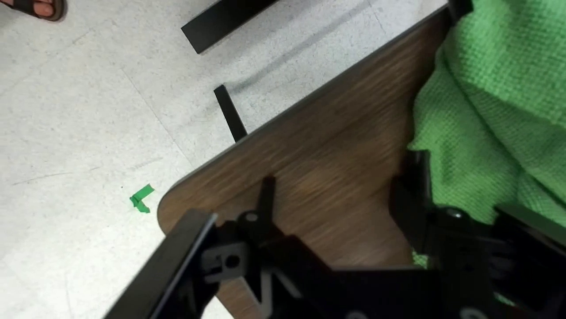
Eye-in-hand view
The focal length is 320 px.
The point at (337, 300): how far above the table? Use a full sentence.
Measured up from the table, the point at (337, 300) is at 3.7in.
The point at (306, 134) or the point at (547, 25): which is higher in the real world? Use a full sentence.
The one that's higher is the point at (547, 25).
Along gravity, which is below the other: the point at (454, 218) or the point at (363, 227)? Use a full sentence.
The one that's lower is the point at (363, 227).
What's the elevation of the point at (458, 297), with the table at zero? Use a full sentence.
Measured up from the table, the point at (458, 297) is at 3.7in.
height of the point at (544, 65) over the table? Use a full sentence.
Relative to the table, the height of the point at (544, 65) is 1.4in.
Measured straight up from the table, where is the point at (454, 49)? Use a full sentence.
Relative to the table, the height of the point at (454, 49) is 0.7in.
